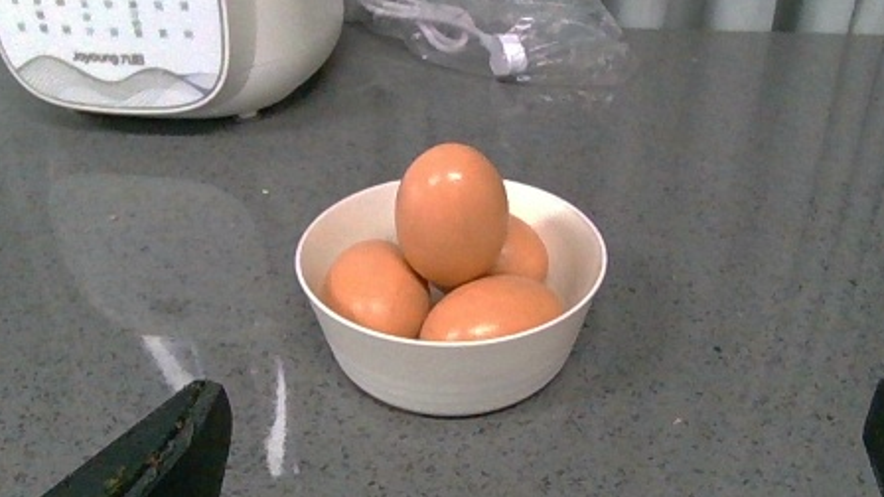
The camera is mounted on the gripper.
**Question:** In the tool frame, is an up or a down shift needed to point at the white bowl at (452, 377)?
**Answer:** down

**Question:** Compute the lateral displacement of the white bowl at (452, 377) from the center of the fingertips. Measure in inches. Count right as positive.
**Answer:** -0.6

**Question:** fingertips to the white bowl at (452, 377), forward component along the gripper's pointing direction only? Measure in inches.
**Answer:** 5.1

